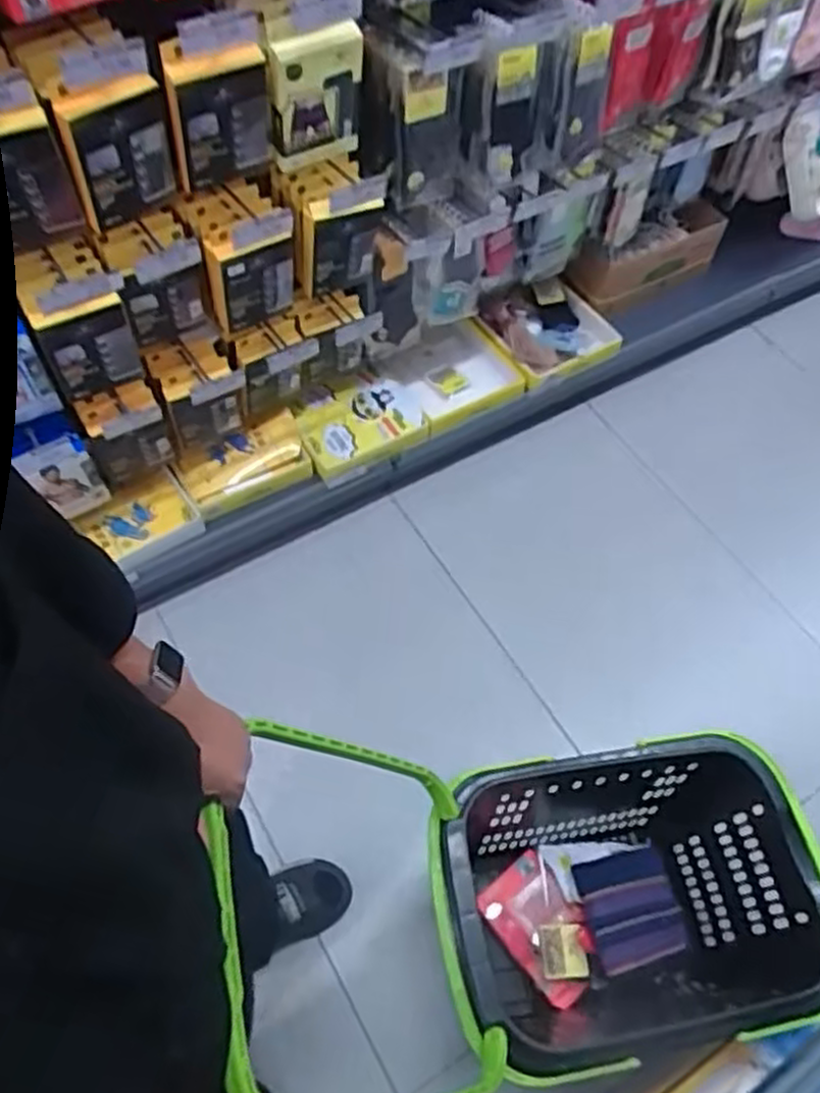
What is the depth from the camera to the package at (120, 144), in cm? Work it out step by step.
Edge pixels: (62, 86), (107, 230)
True size parallel to the image plane ≈ 19.4 cm
Size in the image = sqrt((107 - 62)^2 + (230 - 86)^2) = 151 px
Focal length ≈ 770 px
Distance from the camera = focal length * true size / size in the image = 770 * 19.4 / 151 = 98.9 cm
